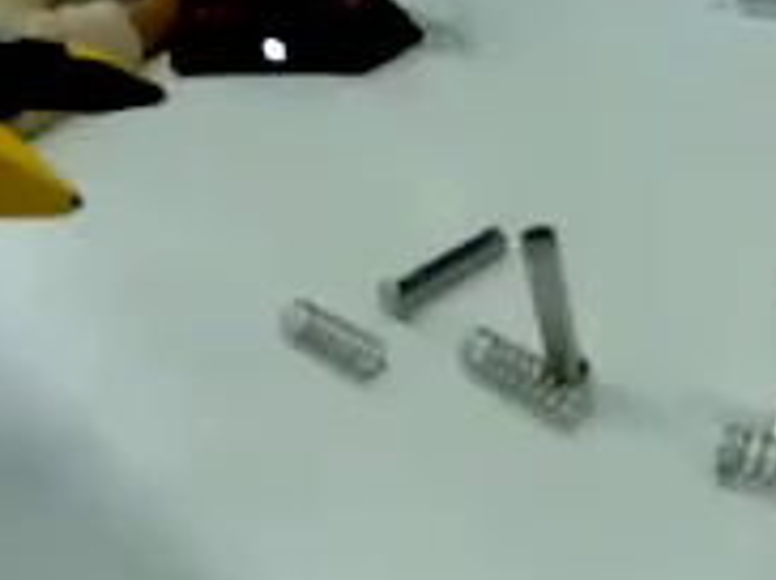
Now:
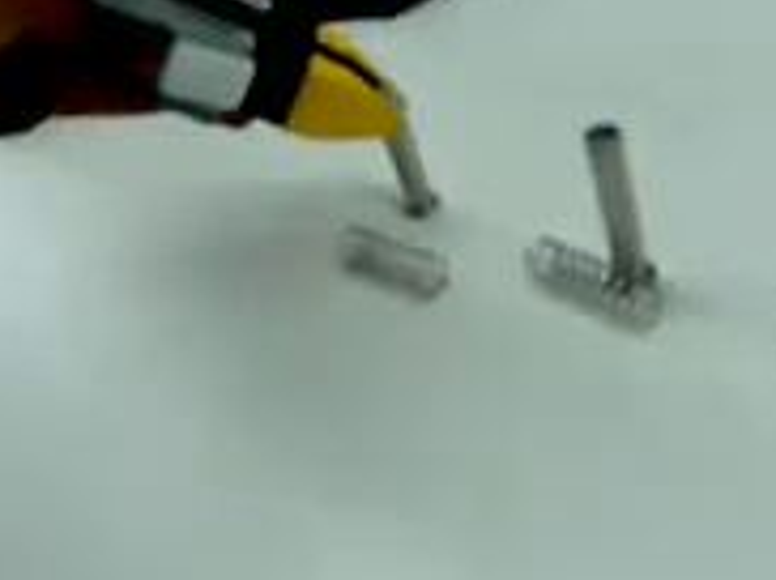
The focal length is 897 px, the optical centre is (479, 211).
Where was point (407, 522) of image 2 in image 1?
out of view
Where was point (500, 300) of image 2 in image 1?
[436, 388]
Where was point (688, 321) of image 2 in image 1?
[616, 422]
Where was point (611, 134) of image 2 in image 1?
[547, 236]
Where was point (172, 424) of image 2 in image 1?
[116, 486]
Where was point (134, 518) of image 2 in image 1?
[75, 576]
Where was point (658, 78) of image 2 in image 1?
[611, 161]
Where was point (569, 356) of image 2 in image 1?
[497, 449]
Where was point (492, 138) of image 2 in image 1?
[445, 214]
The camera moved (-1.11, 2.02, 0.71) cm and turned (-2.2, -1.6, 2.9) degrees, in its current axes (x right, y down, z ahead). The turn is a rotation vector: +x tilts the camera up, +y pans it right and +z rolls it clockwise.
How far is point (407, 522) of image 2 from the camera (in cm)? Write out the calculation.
In image 1: out of view, so can't triangulate
Depth ≈ 23.7 cm
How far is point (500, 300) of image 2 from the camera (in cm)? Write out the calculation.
In image 1: (436, 388)
Lens distortion: small
With the camera's turn undone = (436, 388) rotated by (2.2, 1.6, -2.9) degrees = (469, 354)
Shift in y = 354 - 300 = 54 px
Pixels from centre = 354 - 211 = 143 px
Depth = (focal length * move down - pixels from centre * move ahead) / shift = (897 * 2.02 - 143 * 0.71) / 54 = (1811.94 - 101.53) / 54 = 1710.41 / 54 = 31.7 cm
